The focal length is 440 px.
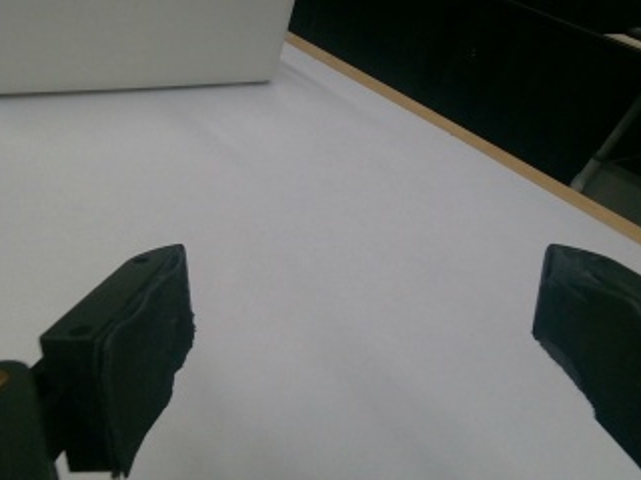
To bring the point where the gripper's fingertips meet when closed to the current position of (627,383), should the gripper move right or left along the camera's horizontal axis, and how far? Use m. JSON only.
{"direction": "right", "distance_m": 0.042}

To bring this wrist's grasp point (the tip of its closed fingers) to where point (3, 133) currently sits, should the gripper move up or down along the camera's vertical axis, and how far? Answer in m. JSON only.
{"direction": "up", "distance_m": 0.069}

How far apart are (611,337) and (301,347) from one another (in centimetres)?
13.5

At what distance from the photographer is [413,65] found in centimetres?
152.1

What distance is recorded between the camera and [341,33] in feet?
5.089

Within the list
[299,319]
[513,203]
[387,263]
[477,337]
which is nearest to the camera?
[299,319]

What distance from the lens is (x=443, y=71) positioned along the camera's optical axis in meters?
1.486

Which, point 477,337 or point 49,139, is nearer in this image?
point 477,337

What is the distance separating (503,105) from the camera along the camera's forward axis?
162.5cm

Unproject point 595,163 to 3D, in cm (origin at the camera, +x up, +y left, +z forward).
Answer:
(26.7, -95.4, 149.2)

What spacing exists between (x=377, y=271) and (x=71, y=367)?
0.649 ft

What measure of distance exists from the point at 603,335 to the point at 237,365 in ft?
0.445

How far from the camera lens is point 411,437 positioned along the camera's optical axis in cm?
17.3

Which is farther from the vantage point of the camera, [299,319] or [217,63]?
[217,63]

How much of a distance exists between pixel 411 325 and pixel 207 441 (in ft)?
0.372

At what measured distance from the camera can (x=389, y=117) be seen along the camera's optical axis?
439mm

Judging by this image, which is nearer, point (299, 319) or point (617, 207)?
point (299, 319)

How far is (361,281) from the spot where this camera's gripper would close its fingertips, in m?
0.126

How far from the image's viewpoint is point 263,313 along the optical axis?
202mm

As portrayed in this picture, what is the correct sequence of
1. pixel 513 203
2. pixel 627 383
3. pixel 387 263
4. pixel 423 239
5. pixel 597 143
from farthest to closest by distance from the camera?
1. pixel 597 143
2. pixel 513 203
3. pixel 423 239
4. pixel 387 263
5. pixel 627 383

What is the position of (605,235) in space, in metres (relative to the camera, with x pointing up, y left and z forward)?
(0.004, -0.240, 0.362)

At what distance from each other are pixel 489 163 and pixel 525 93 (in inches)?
55.47

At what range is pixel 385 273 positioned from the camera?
248 mm

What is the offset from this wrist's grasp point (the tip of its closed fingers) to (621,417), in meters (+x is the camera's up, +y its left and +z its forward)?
(-0.024, -0.043, -0.038)

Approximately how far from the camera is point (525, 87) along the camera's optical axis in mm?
1590

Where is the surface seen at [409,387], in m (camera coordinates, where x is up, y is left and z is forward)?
(-0.065, -0.039, 0.191)

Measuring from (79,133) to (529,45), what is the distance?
5.372 ft
